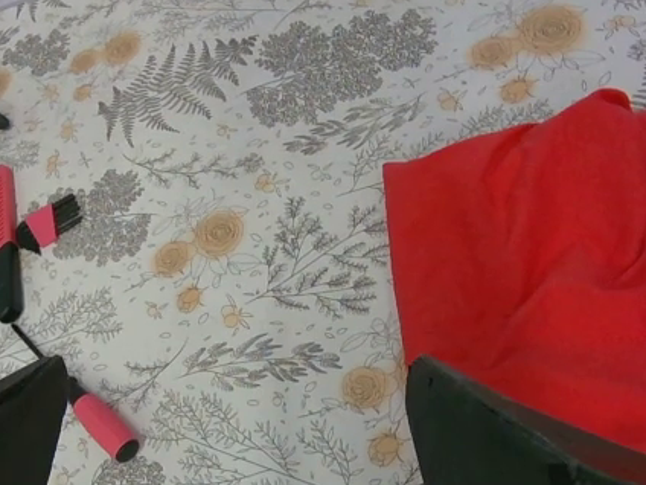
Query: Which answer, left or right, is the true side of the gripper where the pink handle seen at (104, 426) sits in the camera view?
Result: left
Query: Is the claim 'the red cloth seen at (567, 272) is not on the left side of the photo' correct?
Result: yes
